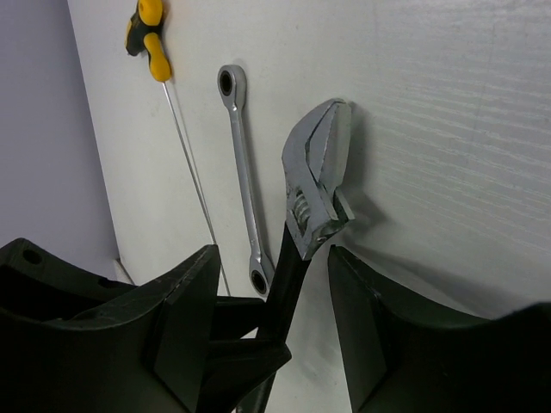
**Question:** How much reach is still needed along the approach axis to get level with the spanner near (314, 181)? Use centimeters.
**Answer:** 0.9 centimeters

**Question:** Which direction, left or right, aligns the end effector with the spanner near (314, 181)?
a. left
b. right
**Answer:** b

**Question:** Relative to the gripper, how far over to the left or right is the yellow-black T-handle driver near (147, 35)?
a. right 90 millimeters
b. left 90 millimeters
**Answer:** b

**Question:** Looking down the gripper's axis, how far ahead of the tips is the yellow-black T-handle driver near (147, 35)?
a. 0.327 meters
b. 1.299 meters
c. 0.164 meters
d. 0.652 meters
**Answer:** c

